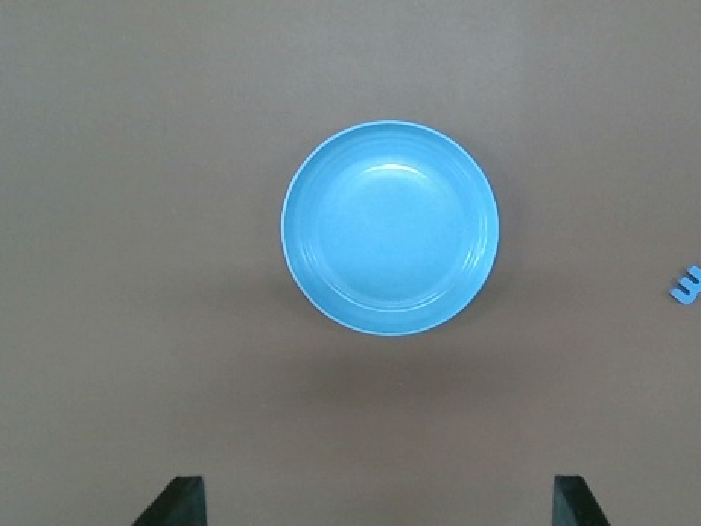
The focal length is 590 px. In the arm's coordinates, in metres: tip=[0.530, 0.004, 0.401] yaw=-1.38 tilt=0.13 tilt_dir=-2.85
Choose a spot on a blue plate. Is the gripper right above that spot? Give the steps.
Blue plate: at (391, 228)
Going straight down, the gripper lands at: (401, 239)
Gap right in the image ≈ -0.009 m
Gap up in the image ≈ 0.010 m
Image right, in the arm's axes = (cos(yaw), sin(yaw)) = (cos(-1.38), sin(-1.38)) = (0.190, -0.982)
Image up, in the arm's axes = (-sin(yaw), cos(yaw)) = (0.982, 0.190)
Move = gap right × image right + gap up × image up = -0.009 × (0.190, -0.982) + 0.010 × (0.982, 0.190) = (0.008, 0.011) m
Target = tip + move = (0.530, 0.004) + (0.008, 0.011) = (0.538, 0.015) m
Distance to move = √(0.008² + 0.011²) = 0.014 m
Lined up (within 0.02 m)? 0.014 < 0.02, so yes
